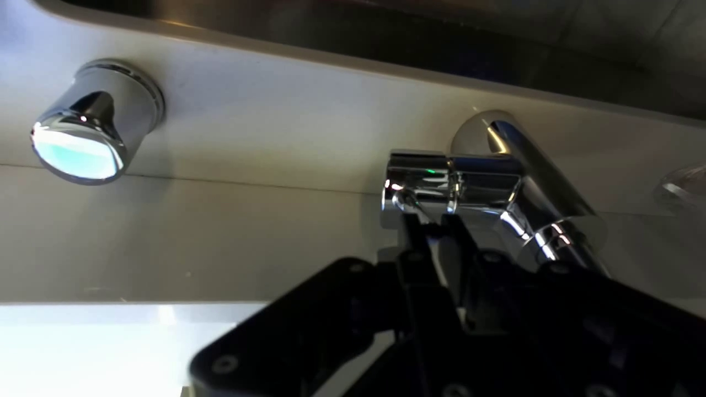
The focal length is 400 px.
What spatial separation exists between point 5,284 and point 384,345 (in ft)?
0.66

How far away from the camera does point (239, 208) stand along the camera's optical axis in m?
0.27

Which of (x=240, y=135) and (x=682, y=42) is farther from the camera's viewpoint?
(x=682, y=42)

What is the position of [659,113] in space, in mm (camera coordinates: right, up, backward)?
(253, 72, -337)

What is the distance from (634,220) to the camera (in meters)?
0.39

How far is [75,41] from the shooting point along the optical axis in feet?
0.69

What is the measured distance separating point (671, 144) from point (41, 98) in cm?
46.3

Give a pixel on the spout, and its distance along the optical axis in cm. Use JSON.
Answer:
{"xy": [574, 242], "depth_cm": 21.3}

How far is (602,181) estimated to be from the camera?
14.13 inches

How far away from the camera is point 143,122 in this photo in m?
0.22

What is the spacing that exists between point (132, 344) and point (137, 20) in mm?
179

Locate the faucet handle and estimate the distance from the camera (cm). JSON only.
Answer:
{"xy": [413, 190], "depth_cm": 22.6}

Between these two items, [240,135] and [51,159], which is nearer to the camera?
[51,159]

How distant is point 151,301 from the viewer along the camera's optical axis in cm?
20.8

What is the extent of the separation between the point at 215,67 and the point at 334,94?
72 millimetres

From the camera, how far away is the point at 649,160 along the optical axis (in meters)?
0.35

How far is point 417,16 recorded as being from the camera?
40.6 cm

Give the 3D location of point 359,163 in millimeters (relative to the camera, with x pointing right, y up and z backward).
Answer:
(3, 27, -297)

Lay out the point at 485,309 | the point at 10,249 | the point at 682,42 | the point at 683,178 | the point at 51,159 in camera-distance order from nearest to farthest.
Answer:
the point at 485,309 → the point at 51,159 → the point at 10,249 → the point at 683,178 → the point at 682,42
